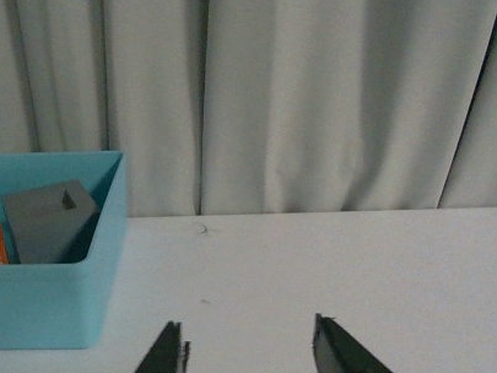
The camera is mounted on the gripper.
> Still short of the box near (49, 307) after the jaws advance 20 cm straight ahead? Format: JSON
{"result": true}
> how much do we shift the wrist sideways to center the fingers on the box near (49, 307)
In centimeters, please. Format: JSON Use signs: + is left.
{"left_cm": 12.8}
